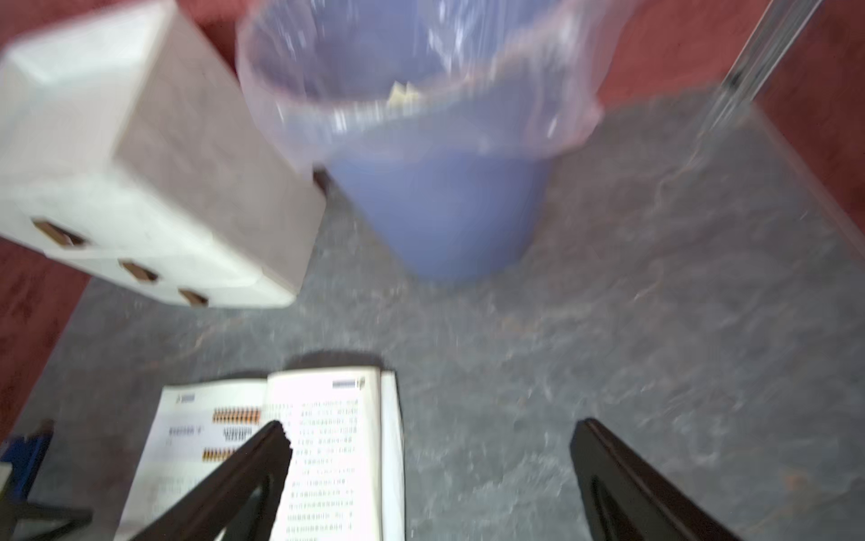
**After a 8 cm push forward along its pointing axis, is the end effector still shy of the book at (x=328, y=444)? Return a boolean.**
True

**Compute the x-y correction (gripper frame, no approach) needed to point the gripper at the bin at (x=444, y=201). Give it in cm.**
Right 1.2 cm; up 2.8 cm.

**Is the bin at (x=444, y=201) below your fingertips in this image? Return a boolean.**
False.

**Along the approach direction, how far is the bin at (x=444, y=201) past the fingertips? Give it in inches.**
6.1 in.

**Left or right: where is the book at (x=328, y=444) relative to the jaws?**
Left.

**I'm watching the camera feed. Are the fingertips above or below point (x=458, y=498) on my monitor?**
Above.

